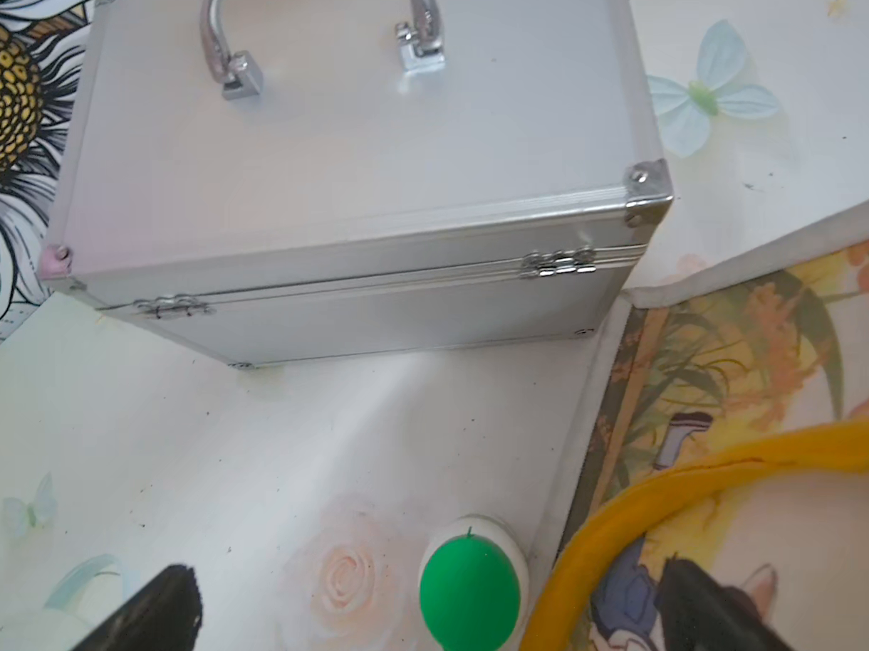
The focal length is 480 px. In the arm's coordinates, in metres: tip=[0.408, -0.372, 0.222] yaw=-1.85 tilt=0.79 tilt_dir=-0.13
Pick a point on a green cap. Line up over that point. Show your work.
Green cap: at (470, 607)
Spot straight below the gripper: (474, 538)
Gap right in the picture ≈ -0.003 m
Gap up in the picture ≈ -0.024 m
Picture right, in the arm's axes = (cos(yaw), sin(yaw)) = (cos(-1.85), sin(-1.85)) = (-0.276, -0.961)
Picture up, in the arm's axes = (-sin(yaw), cos(yaw)) = (0.961, -0.276)
Move = gap right × picture right + gap up × picture up = -0.003 × (-0.276, -0.961) + (-0.024) × (0.961, -0.276) = (-0.022, 0.010) m
Target = tip + move = (0.408, -0.372) + (-0.022, 0.010) = (0.386, -0.362) m
Length of the move = √((-0.022)² + 0.010²) = 0.024 m
Lined up already (within 0.02 m)? 0.024 ≥ 0.02, so no
